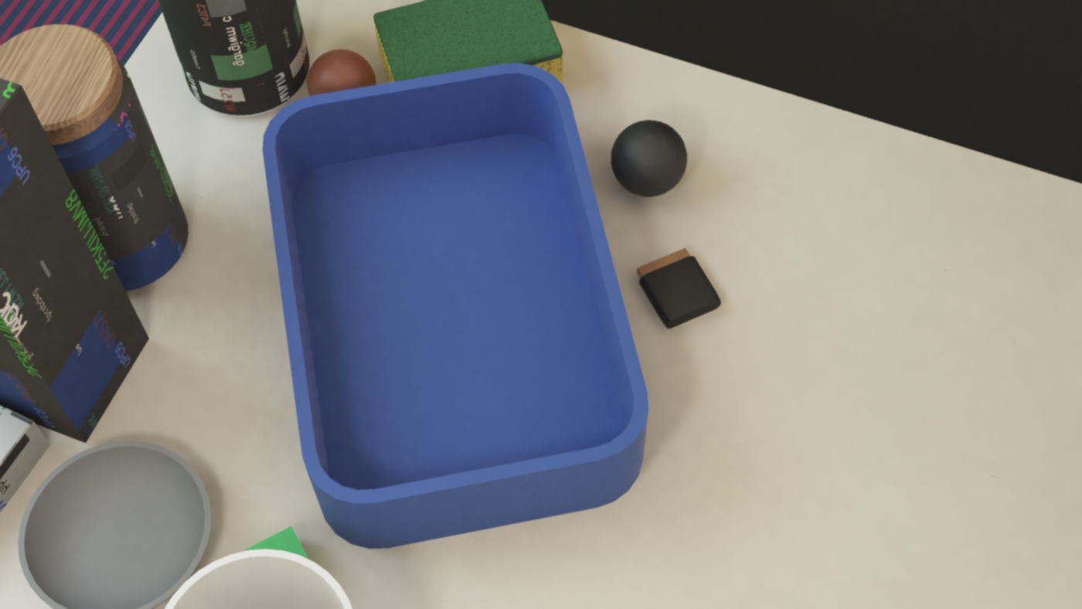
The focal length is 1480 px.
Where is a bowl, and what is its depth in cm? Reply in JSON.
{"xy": [114, 529], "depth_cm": 73.7}
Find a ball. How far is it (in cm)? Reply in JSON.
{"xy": [648, 158], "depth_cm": 80.3}
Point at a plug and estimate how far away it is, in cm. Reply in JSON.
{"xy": [678, 288], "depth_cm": 79.5}
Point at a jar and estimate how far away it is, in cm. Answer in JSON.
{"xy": [102, 145], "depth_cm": 70.4}
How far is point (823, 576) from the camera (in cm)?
72.3
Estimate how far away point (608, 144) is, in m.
0.856
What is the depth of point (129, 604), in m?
0.711
